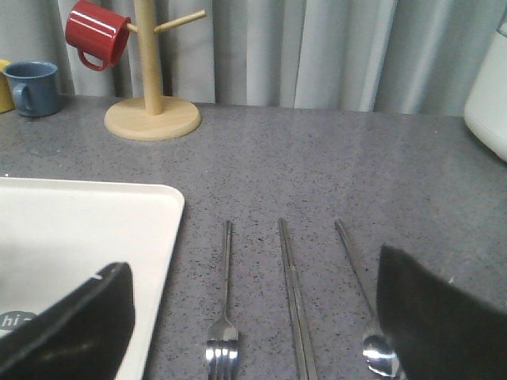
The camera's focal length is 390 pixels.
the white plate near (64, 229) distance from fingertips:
352 mm
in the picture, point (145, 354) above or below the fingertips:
below
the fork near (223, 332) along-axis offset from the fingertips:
152 mm
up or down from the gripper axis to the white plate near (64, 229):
down
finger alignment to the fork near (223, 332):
left: 27 mm / down: 152 mm
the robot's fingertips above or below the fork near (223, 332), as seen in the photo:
above
